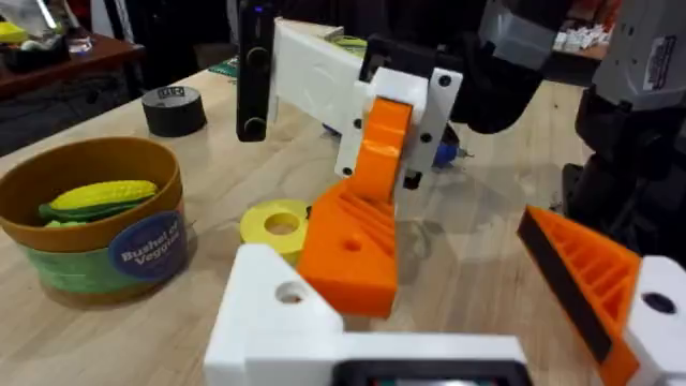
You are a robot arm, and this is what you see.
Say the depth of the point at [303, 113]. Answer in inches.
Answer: 26.5in
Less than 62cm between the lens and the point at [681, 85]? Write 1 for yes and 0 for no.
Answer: 1
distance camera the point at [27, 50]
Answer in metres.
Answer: 1.057m
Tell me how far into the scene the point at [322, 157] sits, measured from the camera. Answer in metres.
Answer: 0.559m
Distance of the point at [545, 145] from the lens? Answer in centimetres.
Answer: 61.4cm
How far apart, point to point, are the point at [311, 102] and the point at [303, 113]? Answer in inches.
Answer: 14.6in
